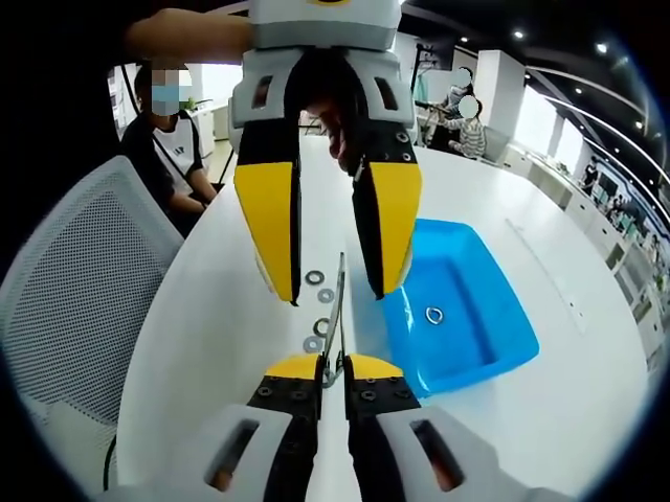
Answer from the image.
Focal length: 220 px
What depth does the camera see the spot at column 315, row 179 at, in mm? 395 mm
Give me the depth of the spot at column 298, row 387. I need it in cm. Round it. 7 cm
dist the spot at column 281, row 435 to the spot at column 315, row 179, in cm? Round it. 40 cm
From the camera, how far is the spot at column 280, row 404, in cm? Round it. 6 cm
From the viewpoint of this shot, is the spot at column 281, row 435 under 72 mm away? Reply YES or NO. YES
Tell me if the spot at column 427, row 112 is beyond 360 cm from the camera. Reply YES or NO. NO
